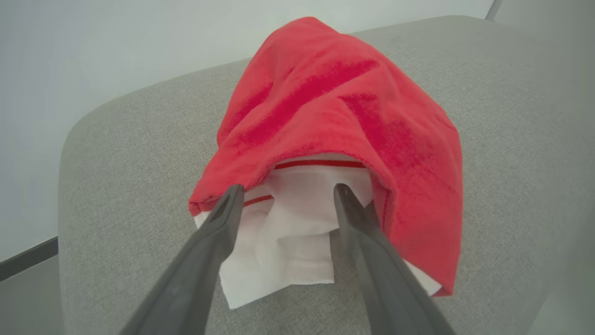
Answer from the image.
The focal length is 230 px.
> Which is nearest the camera out of pixel (431, 34) and pixel (89, 43)?
[a] pixel (89, 43)
[b] pixel (431, 34)
[a] pixel (89, 43)
> Along the optical axis, what's the offset from pixel (470, 317) to pixel (468, 192)?
[a] 119 mm
[b] 50 mm
[c] 78 mm
[b] 50 mm
> i need the depth for pixel (150, 252)
[a] 76 mm
[b] 40 mm
[c] 145 mm
[d] 276 mm
[c] 145 mm
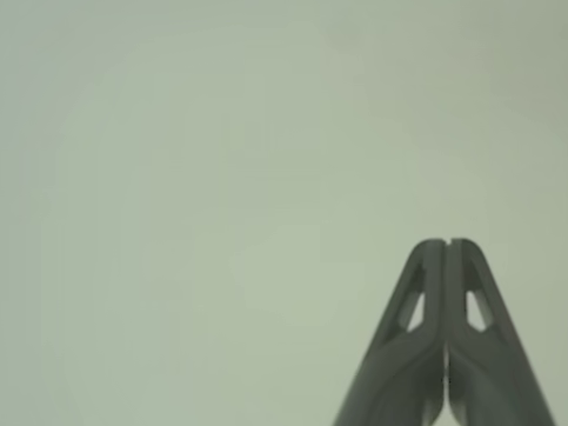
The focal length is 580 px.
> i need the depth for pixel (503, 79)
[a] 1029 mm
[b] 537 mm
[c] 1972 mm
[d] 3777 mm
[b] 537 mm
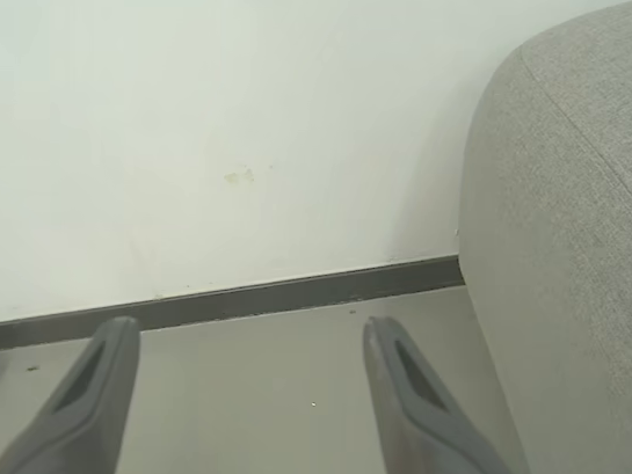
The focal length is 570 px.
> i need the depth for pixel (400, 425)
[a] 85 mm
[b] 172 mm
[a] 85 mm
